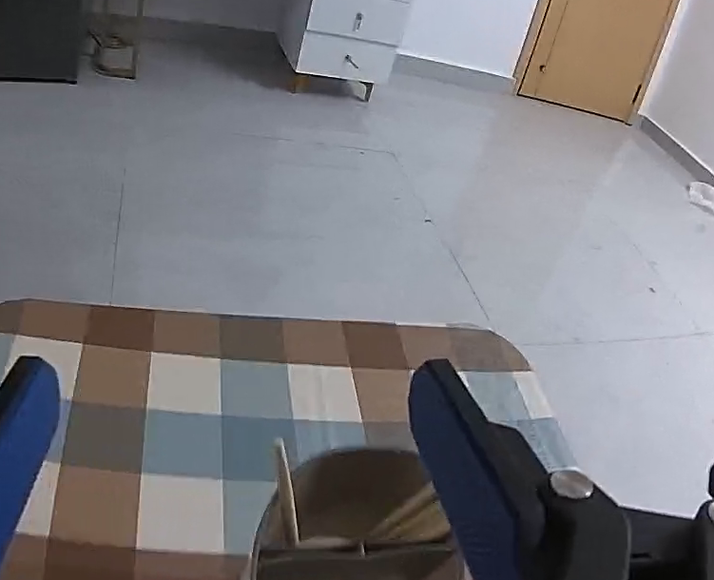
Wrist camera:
Question: Guess how far pixel x=614, y=234 is from the lens. Tell me briefly.
Answer: About 6.0 feet from the camera.

Question: How far does pixel x=470, y=498 lie from the point of view of this shot? Tell me briefly.
Answer: About 0.3 feet.

Question: Seen from the camera, which is farther off, pixel x=535, y=280 or pixel x=706, y=267? Tell me briefly.
Answer: It would be pixel x=706, y=267.

Question: Estimate how far from the lens pixel x=169, y=114 is. Tell me briefly.
Answer: I'd estimate 5.1 feet.

Question: Give the 3D distance separating pixel x=169, y=114 and pixel x=470, y=498. Tell me briefly.
Answer: Somewhere around 5.5 feet.

Question: Is pixel x=505, y=248 in excess of 10 feet from the lens?
Answer: no

Question: need distance pixel x=614, y=234 to pixel x=535, y=280
Tell me briefly.
Answer: I'd say 1.9 feet.

Question: Distance of pixel x=505, y=248 relative to pixel x=706, y=267? Tell me briefly.
Answer: I'd say 3.2 feet.

